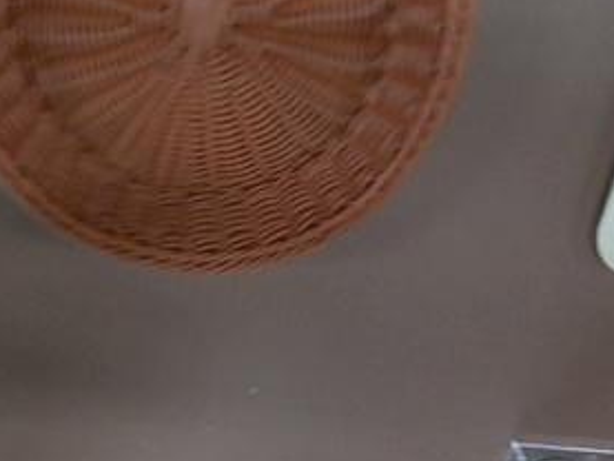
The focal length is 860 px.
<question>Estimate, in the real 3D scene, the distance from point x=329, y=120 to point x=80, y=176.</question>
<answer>Straight-line distance, point x=329, y=120 to point x=80, y=176: 15.9 centimeters.</answer>
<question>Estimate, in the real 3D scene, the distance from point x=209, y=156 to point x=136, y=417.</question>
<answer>Straight-line distance, point x=209, y=156 to point x=136, y=417: 21.8 centimeters.</answer>
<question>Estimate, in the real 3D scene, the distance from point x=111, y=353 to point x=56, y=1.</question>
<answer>Straight-line distance, point x=111, y=353 to point x=56, y=1: 24.7 centimeters.</answer>
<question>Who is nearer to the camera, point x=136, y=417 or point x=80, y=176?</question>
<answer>Looking at point x=136, y=417 and point x=80, y=176, the camera sits closer to point x=80, y=176.</answer>
